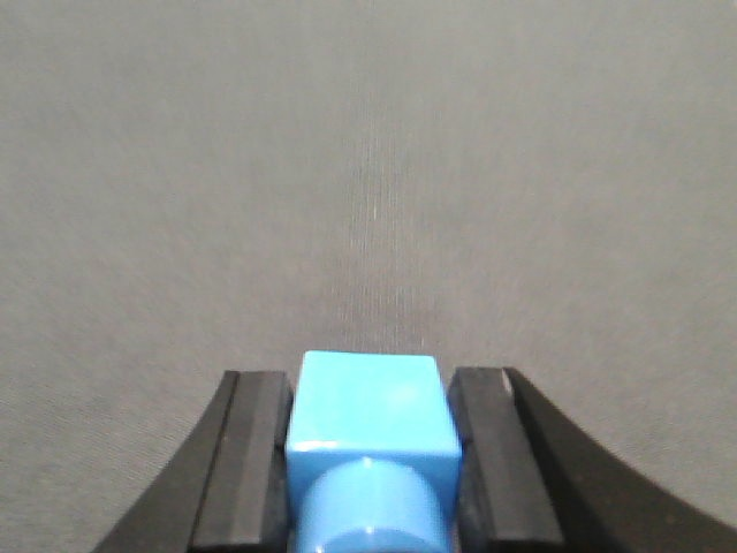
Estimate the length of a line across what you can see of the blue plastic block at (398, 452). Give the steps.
Actual size ≈ 2.8 cm
Opposite edges: (286, 452), (461, 452)
Size in the image = 461 - 286 = 175 px
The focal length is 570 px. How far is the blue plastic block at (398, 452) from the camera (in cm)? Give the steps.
Depth = focal length * actual size / size in the image = 570 * 2.8 / 175 = 9.1 cm
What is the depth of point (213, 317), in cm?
32.8
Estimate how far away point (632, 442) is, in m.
0.294
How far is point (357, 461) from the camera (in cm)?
9.2
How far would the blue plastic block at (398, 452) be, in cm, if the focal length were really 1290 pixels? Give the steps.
Depth = focal length * actual size / size in the image = 1290 * 2.8 / 175 = 20.6 cm
